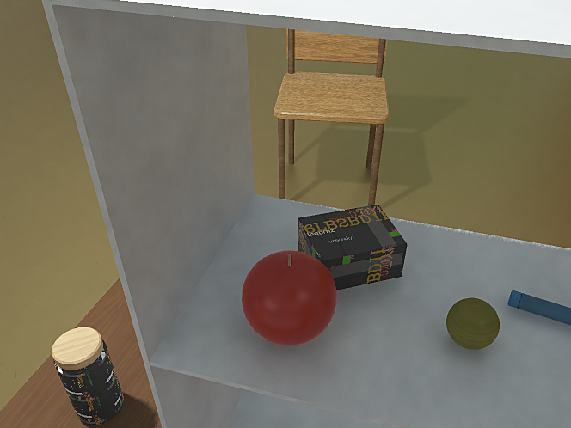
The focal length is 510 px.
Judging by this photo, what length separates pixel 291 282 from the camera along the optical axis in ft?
1.303

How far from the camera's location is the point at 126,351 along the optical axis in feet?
2.596

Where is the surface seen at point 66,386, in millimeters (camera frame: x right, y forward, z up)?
(-271, 643, -214)

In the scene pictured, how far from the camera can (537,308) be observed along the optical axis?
0.453m

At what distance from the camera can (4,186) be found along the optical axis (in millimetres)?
2391

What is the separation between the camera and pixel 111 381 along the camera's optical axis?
2.196 feet

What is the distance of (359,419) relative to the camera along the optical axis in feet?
2.255

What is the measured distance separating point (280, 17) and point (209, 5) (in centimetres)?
3.6

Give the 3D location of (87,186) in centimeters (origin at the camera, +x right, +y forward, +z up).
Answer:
(-90.1, 238.2, 12.3)

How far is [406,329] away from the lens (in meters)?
0.449

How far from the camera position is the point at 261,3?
0.797 feet

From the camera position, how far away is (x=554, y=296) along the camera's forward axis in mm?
479

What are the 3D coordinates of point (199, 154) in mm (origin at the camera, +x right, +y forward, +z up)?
(-74, 452, 52)
